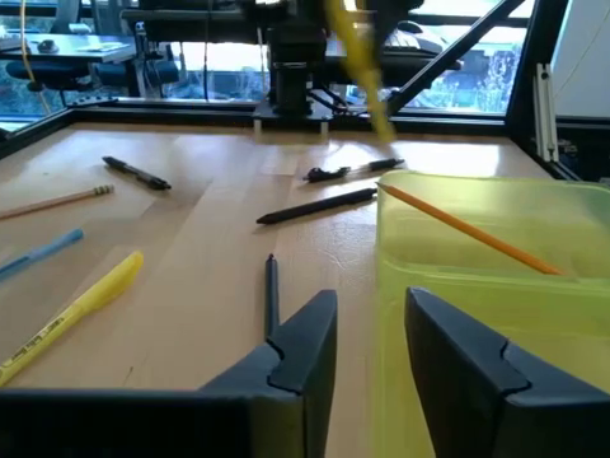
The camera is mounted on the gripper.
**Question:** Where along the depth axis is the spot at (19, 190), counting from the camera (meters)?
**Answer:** 0.471 meters

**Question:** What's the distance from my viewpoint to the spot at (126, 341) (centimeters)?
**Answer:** 27.0 centimeters

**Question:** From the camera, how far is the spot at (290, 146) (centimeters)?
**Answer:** 61.2 centimeters

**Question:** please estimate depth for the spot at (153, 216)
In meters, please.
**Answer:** 0.420 meters

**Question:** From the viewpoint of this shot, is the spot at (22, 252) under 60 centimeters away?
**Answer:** Yes

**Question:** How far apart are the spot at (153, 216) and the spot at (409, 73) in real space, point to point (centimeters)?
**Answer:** 68.1 centimeters

